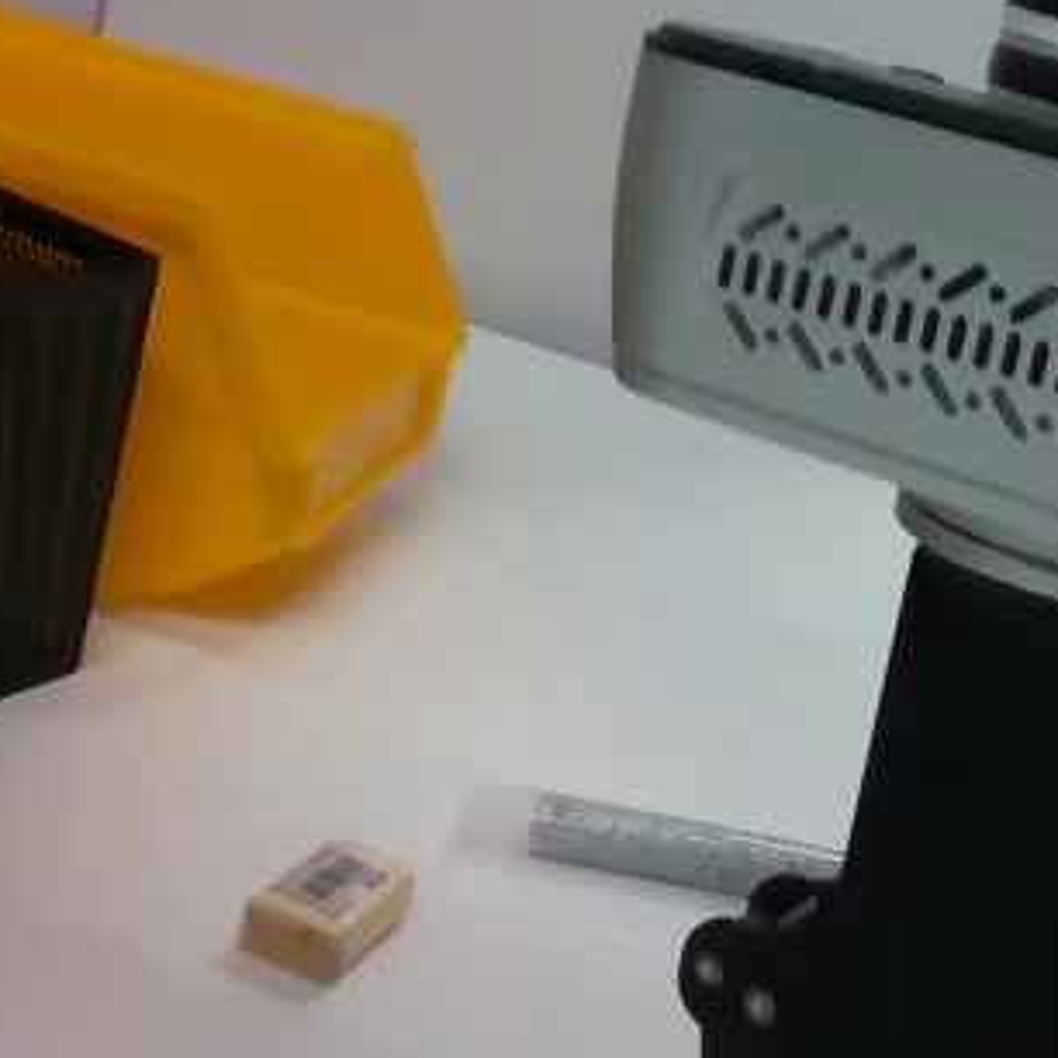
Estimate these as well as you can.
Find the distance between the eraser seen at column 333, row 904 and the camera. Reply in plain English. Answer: The eraser seen at column 333, row 904 lies at roughly 43.5 cm from the camera.
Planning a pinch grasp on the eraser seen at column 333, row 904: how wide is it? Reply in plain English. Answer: From the image, the width of the eraser seen at column 333, row 904 is estimated at 3.2 cm.
